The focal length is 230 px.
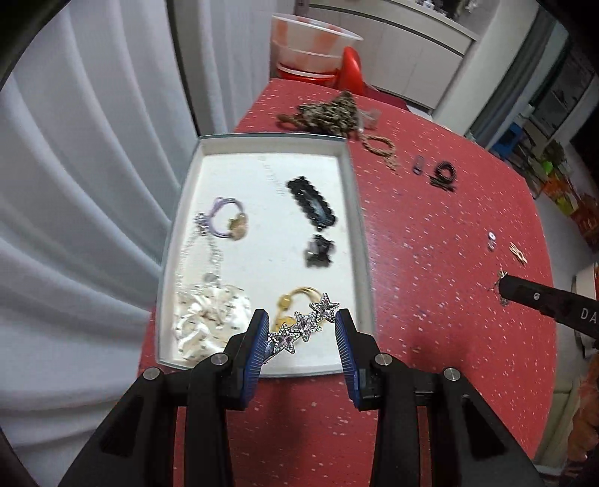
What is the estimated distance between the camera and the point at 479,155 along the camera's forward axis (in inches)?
16.16

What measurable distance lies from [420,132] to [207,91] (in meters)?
0.529

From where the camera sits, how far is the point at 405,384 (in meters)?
0.061

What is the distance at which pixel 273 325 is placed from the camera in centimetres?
22.5

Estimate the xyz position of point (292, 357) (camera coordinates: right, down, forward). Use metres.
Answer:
(-0.010, 0.103, 0.217)

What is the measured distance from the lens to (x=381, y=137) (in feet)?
1.162

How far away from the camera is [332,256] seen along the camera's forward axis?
261 mm

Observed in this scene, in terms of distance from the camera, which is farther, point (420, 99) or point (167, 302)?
point (420, 99)

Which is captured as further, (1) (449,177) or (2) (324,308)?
(1) (449,177)

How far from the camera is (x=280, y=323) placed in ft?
0.734

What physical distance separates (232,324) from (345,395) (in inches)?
5.46

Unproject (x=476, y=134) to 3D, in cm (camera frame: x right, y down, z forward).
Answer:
(136.3, -93.7, 123.6)

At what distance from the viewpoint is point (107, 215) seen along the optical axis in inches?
11.16

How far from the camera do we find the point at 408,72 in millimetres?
1156

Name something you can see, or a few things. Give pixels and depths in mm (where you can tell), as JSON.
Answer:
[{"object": "gold hair tie", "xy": [296, 298]}, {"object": "long black snap clip", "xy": [313, 206], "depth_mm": 276}, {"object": "shallow white tray", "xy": [358, 210], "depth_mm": 256}, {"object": "white dotted scrunchie", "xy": [210, 318], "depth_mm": 200}, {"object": "purple hair tie", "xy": [228, 221]}, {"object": "silver chain", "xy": [217, 255]}]

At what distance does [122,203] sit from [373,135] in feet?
1.492

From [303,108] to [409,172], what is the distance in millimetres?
204

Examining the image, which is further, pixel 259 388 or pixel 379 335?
pixel 379 335
